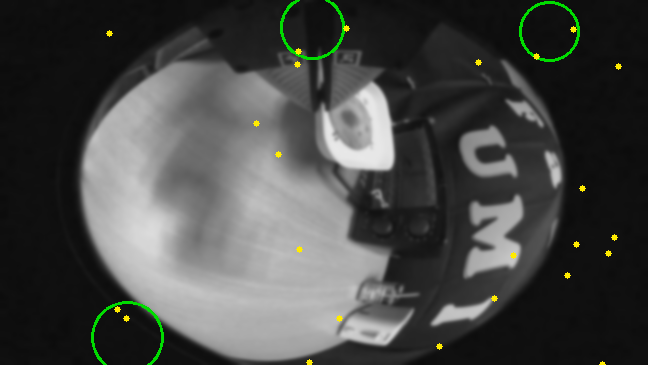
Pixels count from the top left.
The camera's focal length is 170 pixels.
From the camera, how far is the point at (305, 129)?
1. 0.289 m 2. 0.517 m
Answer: 1. 0.289 m
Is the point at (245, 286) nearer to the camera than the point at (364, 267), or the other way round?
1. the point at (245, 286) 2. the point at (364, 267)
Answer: 1. the point at (245, 286)
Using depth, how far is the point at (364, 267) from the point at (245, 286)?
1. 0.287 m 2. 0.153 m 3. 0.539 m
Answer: 1. 0.287 m
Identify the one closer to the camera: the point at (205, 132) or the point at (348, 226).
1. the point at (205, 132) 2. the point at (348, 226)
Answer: 1. the point at (205, 132)
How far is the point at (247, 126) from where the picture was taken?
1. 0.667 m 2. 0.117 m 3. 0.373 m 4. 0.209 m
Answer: 4. 0.209 m
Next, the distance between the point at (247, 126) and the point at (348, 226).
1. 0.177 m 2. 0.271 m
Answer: 2. 0.271 m
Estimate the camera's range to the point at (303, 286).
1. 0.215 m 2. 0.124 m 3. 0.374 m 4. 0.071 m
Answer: 1. 0.215 m
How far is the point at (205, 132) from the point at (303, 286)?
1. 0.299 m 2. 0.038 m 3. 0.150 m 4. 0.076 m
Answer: 1. 0.299 m
